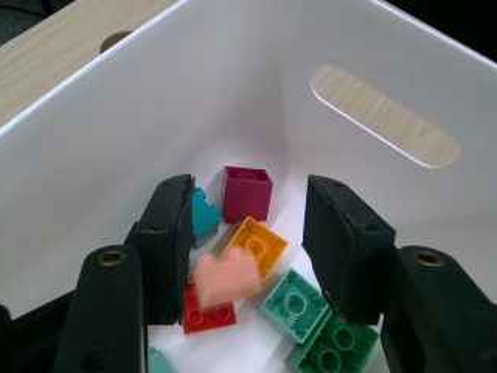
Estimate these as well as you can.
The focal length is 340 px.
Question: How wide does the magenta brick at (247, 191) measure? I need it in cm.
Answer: 3.2cm

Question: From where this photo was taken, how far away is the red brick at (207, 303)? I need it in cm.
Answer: 16.2cm

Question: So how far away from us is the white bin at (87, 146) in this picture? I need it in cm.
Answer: 13.7cm

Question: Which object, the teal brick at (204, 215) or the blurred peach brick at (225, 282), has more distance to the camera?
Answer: The teal brick

